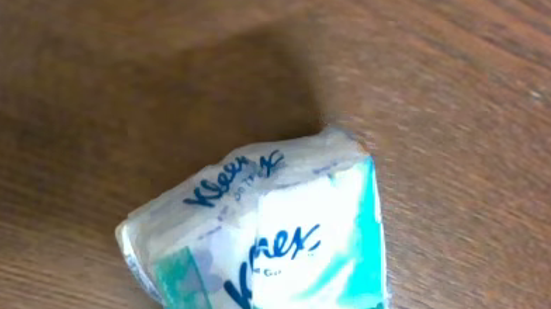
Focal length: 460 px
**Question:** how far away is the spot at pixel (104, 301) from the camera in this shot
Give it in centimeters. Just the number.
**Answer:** 10.4

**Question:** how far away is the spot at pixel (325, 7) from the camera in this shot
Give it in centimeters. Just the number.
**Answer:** 10.4

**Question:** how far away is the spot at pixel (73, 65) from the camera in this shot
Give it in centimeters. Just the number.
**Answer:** 9.1

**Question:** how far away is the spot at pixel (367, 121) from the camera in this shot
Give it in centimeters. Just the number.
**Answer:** 11.3

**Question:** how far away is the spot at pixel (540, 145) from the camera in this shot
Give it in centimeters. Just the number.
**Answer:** 12.8

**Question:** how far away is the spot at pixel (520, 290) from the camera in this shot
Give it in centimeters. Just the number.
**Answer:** 13.8

